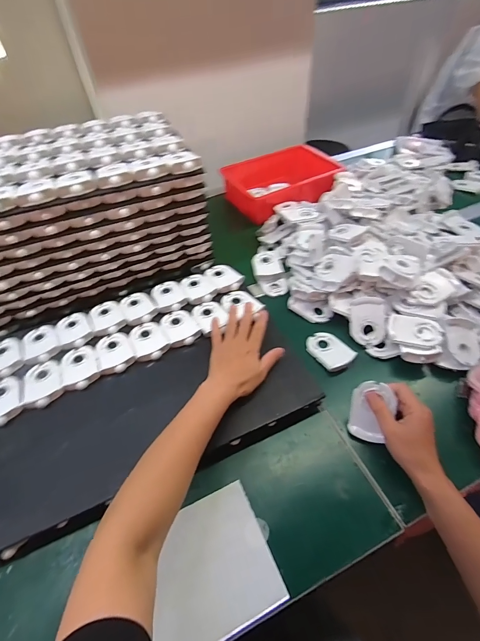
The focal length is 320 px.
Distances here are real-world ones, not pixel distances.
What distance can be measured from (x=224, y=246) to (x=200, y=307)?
1.840ft

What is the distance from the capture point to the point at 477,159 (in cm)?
98.9

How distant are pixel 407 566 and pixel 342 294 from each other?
582 mm

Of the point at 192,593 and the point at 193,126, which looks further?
the point at 193,126

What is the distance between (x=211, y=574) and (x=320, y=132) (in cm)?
162.4

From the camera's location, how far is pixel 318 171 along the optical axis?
92.9 centimetres

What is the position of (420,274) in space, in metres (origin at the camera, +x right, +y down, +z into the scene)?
(0.339, -0.087, 0.607)

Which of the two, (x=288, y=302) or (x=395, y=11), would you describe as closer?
(x=288, y=302)

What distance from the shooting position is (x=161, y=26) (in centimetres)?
102.5

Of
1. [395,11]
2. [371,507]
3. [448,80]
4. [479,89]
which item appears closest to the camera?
[371,507]

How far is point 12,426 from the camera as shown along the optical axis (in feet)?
1.596

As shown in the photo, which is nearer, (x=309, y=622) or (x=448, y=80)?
(x=309, y=622)

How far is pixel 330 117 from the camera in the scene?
1.393 meters

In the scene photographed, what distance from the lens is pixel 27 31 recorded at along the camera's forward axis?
3.859ft

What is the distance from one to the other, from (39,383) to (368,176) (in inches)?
37.17

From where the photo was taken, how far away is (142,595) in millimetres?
270

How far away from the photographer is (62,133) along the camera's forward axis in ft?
2.234

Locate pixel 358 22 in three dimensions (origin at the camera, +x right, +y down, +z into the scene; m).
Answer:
(0.416, -1.046, 1.135)

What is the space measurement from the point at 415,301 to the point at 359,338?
0.120 meters

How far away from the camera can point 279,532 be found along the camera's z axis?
0.397 metres

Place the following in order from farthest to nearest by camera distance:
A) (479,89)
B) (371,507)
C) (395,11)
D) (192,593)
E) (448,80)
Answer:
(448,80)
(479,89)
(395,11)
(371,507)
(192,593)

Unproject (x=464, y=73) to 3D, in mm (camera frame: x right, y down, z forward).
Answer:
(843, -925, 1211)

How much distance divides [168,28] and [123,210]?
0.878 meters
